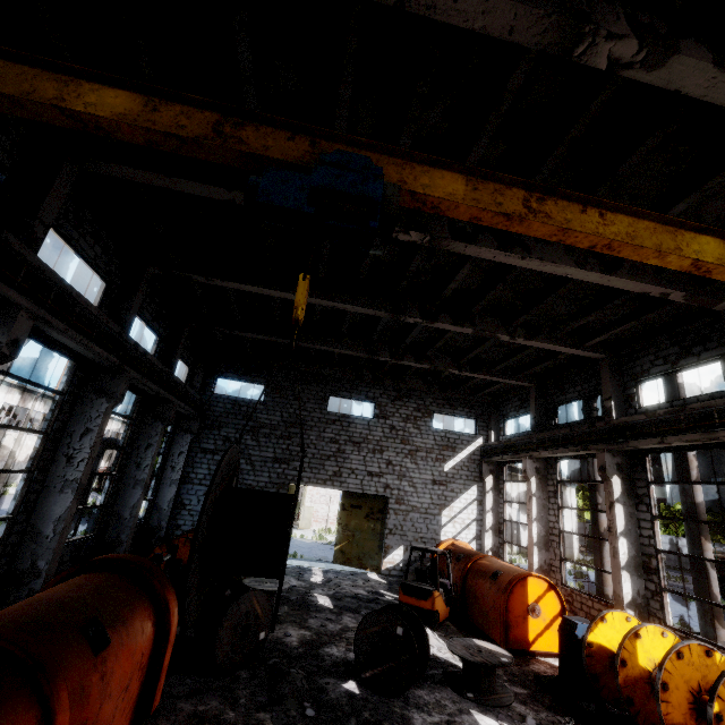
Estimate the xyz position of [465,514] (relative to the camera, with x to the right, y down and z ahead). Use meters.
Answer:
(5.78, 8.60, 20.45)

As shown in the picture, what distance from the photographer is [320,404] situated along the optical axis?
20938mm

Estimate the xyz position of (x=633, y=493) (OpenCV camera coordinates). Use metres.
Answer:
(9.36, 4.51, 12.51)

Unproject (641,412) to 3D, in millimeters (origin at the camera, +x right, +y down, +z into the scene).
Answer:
(9834, 1775, 12766)

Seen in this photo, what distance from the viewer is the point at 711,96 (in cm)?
530

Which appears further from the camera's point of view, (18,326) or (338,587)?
(338,587)

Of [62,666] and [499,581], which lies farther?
[499,581]

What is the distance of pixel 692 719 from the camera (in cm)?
656

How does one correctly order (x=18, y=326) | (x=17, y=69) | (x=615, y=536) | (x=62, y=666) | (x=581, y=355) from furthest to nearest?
(x=581, y=355) → (x=615, y=536) → (x=18, y=326) → (x=17, y=69) → (x=62, y=666)

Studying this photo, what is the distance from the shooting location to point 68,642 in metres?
4.30

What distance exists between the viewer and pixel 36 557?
9172 millimetres

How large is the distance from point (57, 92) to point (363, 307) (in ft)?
30.3

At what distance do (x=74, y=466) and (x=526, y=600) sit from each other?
14.0 m

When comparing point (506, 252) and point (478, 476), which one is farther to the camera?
point (478, 476)

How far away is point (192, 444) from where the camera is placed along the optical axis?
1914cm

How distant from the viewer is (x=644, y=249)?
554 centimetres

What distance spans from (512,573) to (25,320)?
48.6ft

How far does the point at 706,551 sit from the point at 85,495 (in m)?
24.6

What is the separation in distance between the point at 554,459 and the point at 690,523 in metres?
5.48

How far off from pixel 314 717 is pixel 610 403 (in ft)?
43.4

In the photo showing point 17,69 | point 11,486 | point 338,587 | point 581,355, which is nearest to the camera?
point 17,69

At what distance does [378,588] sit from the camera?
53.2 feet

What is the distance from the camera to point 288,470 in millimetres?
19562
